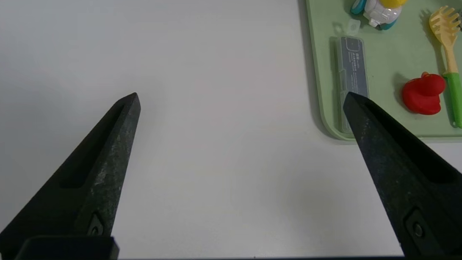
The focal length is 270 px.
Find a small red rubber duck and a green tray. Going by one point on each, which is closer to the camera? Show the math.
Small red rubber duck: at (422, 89), depth ≈ 33.7 cm
Green tray: at (403, 51), depth ≈ 37.8 cm
Depths: 33.7 < 37.8
Answer: small red rubber duck
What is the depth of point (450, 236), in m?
0.07
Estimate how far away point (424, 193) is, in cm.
7.5
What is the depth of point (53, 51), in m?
0.29
